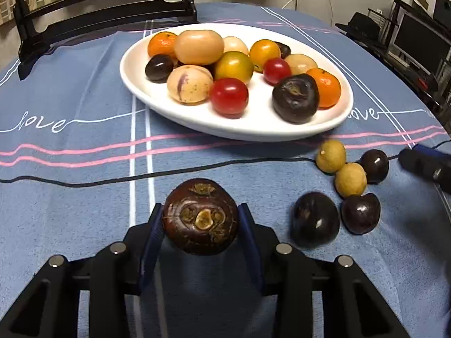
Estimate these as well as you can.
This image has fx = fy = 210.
If a robot correctly reported which side of the dark purple fruit near x=200, y=214 the yellow fruit near x=331, y=155 is on, what did it report, left or right?
Answer:
right
Suppose the picture is mirrored top-to-bottom. Is the dark purple fruit near x=200, y=214 then to the right or left of the yellow fruit near x=331, y=155?
Answer:
left
